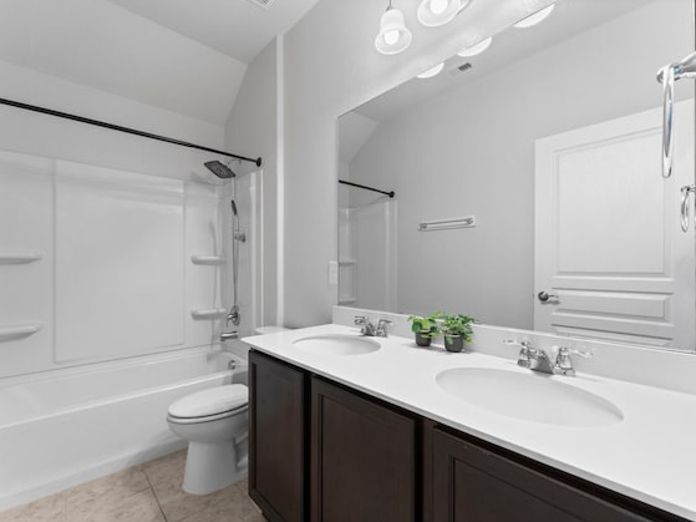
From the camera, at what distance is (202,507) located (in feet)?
4.91

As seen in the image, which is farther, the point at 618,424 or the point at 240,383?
the point at 240,383

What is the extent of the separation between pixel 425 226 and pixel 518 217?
1.26 feet

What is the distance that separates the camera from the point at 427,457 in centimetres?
76

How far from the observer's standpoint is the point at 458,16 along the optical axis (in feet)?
4.16

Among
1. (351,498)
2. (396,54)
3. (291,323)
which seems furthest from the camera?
(291,323)

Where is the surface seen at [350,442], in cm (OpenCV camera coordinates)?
(1, 54, 94)

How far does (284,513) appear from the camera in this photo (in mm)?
1192

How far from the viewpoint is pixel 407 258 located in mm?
1513

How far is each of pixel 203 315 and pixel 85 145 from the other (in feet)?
4.96

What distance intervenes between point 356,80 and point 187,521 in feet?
7.46

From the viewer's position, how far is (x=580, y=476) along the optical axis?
526 mm

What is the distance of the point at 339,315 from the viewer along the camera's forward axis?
5.92 ft

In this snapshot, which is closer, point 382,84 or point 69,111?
point 382,84

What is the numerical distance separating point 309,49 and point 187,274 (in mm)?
1934

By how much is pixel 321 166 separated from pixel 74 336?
204cm

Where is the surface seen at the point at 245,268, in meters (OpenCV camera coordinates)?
(-0.80, 0.06, 2.46)

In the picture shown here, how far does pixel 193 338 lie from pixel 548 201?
264cm

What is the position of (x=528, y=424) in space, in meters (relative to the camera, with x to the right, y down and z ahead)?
(0.37, 0.33, 0.66)

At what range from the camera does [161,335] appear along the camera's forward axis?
2.48m

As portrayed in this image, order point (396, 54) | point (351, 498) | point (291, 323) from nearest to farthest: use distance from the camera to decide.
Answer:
1. point (351, 498)
2. point (396, 54)
3. point (291, 323)

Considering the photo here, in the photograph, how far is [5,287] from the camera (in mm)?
1900
